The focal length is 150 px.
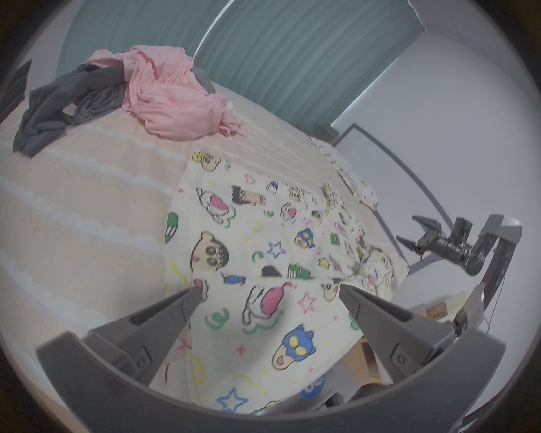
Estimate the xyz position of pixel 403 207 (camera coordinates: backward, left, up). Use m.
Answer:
(-0.871, -1.019, 0.069)

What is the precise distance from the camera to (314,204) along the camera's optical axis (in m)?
0.38

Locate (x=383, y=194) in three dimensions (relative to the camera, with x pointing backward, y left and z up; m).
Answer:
(-1.008, -0.939, 0.182)

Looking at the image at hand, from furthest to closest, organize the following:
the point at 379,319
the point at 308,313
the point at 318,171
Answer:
the point at 318,171 → the point at 308,313 → the point at 379,319

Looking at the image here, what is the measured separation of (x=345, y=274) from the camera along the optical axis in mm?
248

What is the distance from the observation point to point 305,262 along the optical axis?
218 mm

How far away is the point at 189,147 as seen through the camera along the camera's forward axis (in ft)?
0.76

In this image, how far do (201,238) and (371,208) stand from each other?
120.0 cm

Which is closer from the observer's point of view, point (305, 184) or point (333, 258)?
point (333, 258)

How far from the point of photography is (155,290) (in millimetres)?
94

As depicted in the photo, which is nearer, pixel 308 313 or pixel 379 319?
pixel 379 319

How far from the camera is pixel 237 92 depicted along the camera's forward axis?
3.597ft

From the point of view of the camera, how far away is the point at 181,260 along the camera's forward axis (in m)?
0.12

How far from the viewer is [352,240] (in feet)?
1.32

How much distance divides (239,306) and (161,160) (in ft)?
0.72

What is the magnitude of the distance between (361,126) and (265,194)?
1708mm

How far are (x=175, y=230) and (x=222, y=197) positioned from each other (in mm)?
84

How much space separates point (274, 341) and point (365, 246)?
17.39 inches

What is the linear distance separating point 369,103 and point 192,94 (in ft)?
6.26

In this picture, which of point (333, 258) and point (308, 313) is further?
point (333, 258)

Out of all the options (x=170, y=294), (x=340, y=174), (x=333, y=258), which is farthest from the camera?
(x=340, y=174)

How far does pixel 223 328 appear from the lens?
93mm

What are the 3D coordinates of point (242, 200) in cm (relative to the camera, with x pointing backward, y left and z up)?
(-22.2, 4.2, 2.5)
